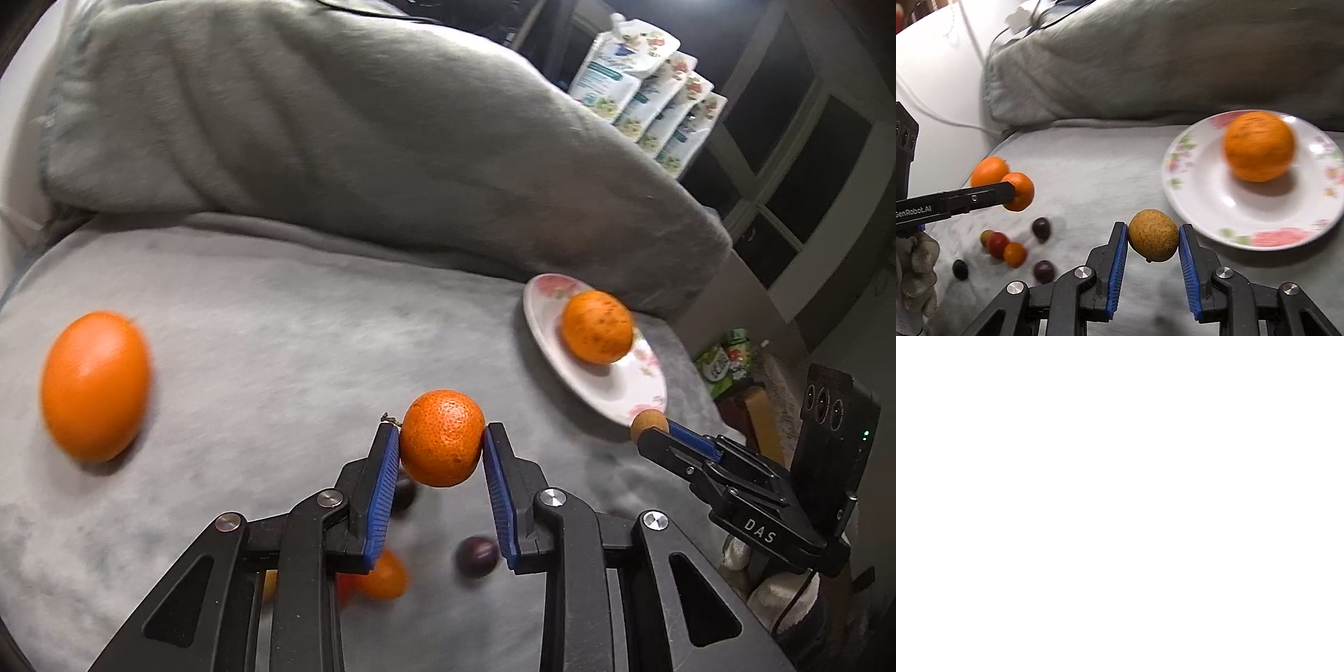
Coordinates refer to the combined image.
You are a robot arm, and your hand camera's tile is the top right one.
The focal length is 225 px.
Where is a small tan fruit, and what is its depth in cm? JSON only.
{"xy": [1153, 240], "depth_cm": 10.9}
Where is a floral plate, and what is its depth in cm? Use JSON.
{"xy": [1207, 212], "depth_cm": 17.9}
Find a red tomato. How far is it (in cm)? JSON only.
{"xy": [997, 242], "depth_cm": 20.0}
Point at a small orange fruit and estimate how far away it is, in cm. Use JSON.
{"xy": [1014, 254], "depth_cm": 19.3}
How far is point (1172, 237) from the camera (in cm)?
11.3
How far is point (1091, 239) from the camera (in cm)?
20.7
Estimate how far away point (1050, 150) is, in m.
0.35
